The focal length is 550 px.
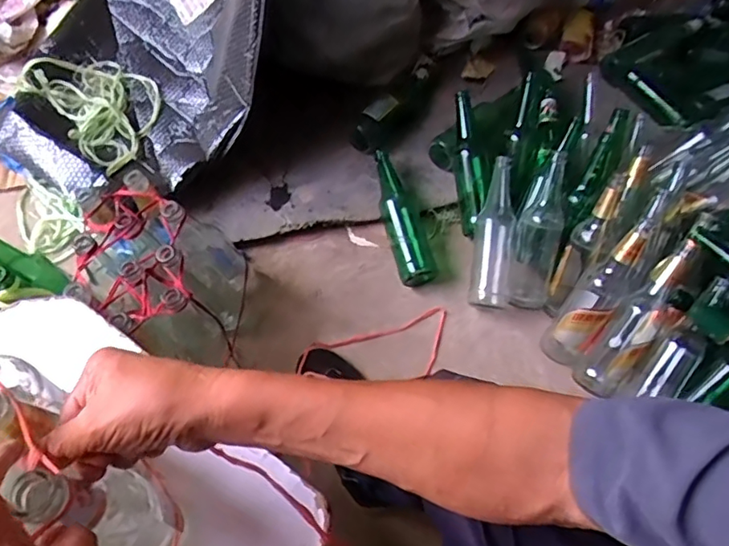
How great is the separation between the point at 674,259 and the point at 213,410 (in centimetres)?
72.7

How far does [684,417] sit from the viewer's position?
295mm

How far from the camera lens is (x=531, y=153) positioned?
3.205ft

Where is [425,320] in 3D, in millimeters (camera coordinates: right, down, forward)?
(102, 79, 913)

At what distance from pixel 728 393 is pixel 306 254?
2.315ft

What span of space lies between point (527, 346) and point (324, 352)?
343mm

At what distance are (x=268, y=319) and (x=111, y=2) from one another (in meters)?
0.666

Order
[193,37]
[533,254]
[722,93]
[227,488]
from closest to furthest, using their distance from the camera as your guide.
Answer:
[227,488] → [533,254] → [193,37] → [722,93]

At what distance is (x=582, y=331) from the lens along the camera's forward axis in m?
0.855

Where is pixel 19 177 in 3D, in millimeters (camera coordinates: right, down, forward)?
(-628, -173, 1005)

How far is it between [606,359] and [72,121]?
96.6 centimetres

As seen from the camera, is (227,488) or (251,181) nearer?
(227,488)

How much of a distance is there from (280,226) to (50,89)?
0.456m

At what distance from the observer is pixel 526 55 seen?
1.227 meters

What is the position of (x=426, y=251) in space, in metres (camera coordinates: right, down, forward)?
(0.111, -0.038, 0.982)

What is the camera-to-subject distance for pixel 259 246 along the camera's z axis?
98.0 centimetres

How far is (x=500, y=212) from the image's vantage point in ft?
3.024

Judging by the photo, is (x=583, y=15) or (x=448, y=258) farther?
(x=583, y=15)

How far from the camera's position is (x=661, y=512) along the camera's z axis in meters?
0.267

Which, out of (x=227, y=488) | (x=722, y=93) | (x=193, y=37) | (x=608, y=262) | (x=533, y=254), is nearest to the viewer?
(x=227, y=488)

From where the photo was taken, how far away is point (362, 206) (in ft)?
3.315

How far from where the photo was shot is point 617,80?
1.227m
